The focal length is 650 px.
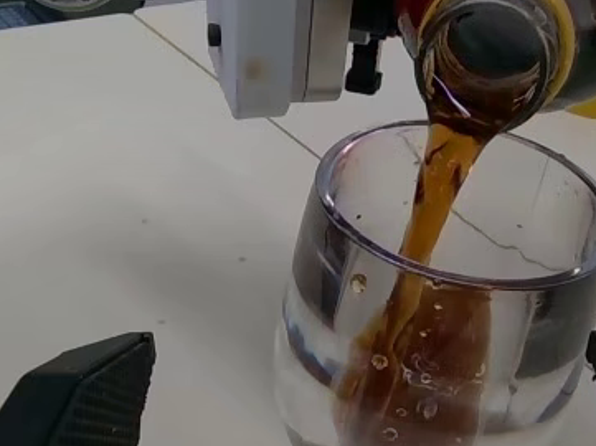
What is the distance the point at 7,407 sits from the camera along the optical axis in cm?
7.1

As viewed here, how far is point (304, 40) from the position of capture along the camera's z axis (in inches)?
6.61

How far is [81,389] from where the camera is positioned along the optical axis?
73mm

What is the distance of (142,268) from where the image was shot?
14.56 inches

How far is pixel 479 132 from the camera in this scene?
5.23 inches

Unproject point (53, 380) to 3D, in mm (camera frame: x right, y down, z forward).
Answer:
(-29, 18, 75)

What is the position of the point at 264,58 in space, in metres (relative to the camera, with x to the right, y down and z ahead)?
(-0.008, -0.041, 0.169)

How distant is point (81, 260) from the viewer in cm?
37.2

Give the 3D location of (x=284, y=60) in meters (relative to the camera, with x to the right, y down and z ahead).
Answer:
(-0.003, -0.041, 0.170)

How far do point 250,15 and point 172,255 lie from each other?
0.240 meters

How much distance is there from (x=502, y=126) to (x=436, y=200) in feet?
0.082

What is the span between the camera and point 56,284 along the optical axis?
353 mm

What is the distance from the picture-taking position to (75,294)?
348 millimetres

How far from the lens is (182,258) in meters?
0.381
